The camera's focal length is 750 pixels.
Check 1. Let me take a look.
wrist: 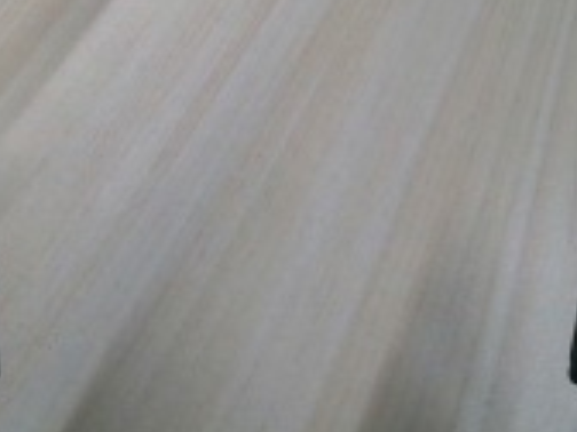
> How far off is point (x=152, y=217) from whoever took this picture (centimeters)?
approximately 13.9 centimeters
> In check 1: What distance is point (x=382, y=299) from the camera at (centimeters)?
approximately 13.6 centimeters
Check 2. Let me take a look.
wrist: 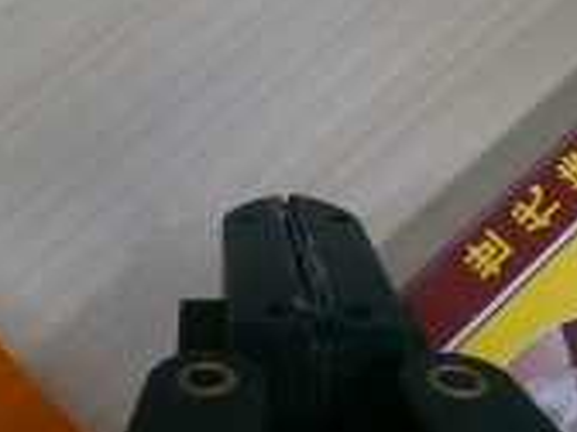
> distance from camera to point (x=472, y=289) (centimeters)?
approximately 11.5 centimeters
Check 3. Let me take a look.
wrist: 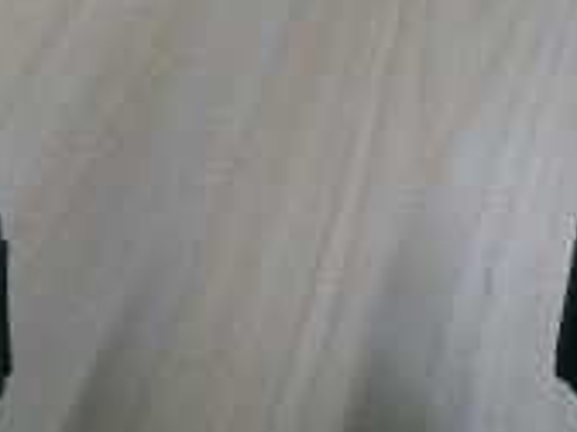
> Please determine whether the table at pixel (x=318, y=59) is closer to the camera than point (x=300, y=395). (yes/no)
no
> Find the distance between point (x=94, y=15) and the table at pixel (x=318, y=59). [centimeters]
approximately 4.8 centimeters
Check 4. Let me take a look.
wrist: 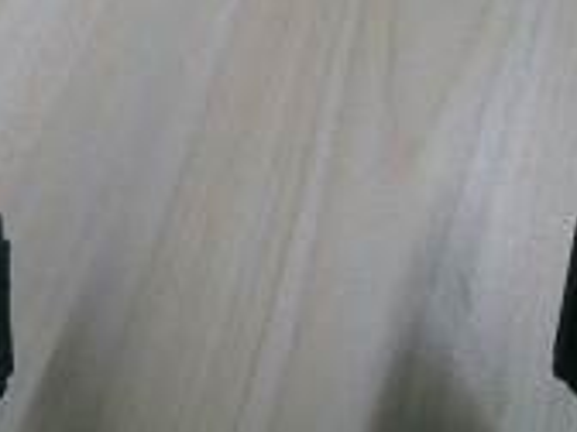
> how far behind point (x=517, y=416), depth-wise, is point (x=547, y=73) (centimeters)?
approximately 2.4 centimeters
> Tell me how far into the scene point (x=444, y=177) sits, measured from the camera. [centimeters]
approximately 13.7 centimeters
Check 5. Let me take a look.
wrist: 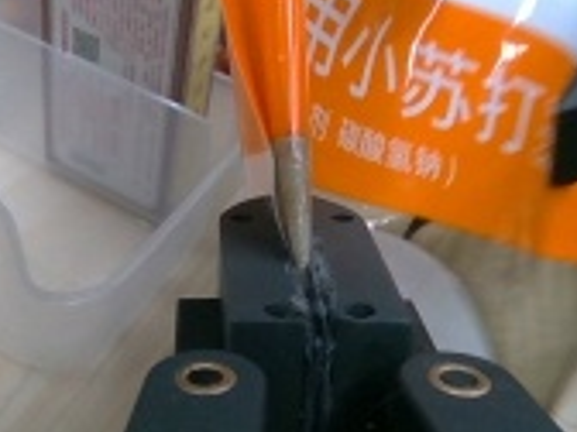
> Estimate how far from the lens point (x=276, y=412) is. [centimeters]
approximately 8.1 centimeters
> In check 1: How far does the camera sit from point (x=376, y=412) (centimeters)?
approximately 12.7 centimeters
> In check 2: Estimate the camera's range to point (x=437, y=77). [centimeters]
approximately 15.6 centimeters
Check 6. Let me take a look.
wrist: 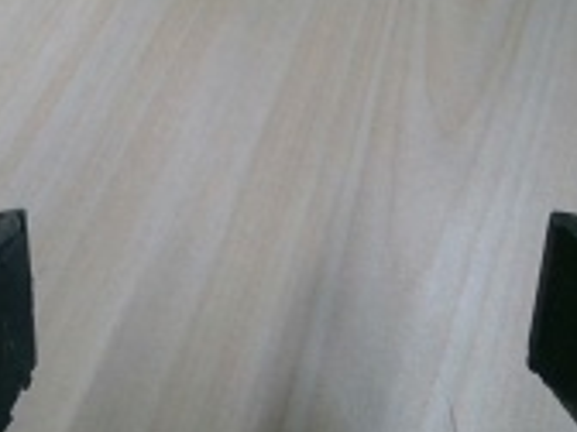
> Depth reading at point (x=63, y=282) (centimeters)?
approximately 13.6 centimeters
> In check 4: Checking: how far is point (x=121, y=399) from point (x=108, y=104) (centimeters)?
approximately 5.2 centimeters
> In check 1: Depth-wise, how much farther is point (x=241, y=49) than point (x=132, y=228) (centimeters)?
approximately 2.2 centimeters
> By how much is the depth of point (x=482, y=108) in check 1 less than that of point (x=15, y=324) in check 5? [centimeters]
6.3 centimeters
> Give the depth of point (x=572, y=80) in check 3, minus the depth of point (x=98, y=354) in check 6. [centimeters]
3.0 centimeters
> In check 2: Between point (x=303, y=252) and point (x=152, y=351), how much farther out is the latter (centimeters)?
approximately 3.8 centimeters
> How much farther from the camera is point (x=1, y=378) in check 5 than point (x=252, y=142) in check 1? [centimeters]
8.9 centimeters
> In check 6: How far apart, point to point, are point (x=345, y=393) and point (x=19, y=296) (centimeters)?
approximately 6.9 centimeters
